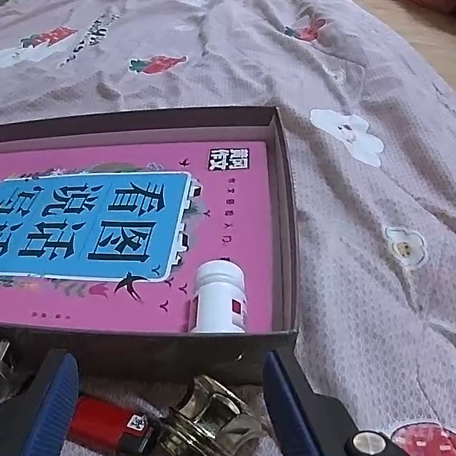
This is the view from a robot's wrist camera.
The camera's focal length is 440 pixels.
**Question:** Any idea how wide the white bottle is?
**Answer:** 1 inch

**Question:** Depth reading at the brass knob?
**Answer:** 6 inches

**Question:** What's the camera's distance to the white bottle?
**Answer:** 8 inches

